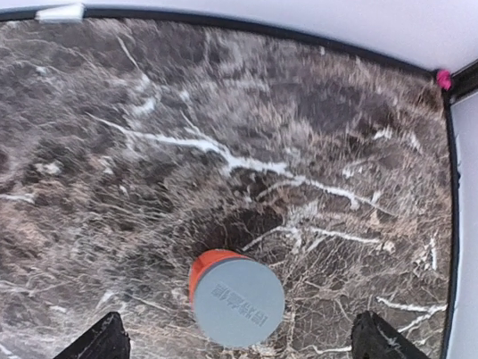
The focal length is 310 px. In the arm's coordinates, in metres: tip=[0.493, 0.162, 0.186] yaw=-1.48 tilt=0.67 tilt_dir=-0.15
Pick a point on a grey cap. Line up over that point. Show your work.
Grey cap: pixel (239, 304)
Going straight down, the gripper lands at: (219, 297)
Error right in the image ~ 0.011 m
Error up in the image ~ -0.005 m
Image right, in the arm's axes = (cos(yaw), sin(yaw)) = (cos(-1.48), sin(-1.48)) = (0.091, -0.996)
Image up, in the arm's axes = (-sin(yaw), cos(yaw)) = (0.996, 0.091)
Move = error right * image right + error up * image up = 0.011 * (0.091, -0.996) + (-0.005) * (0.996, 0.091) = (-0.004, -0.011) m
Goal = tip + move = (0.493, 0.162) + (-0.004, -0.011) = (0.489, 0.151) m
Length of the move = sqrt((-0.004)**2 + (-0.011)**2) = 0.012 m
Already lined up (within 0.02 m)? 0.012 < 0.02, so yes
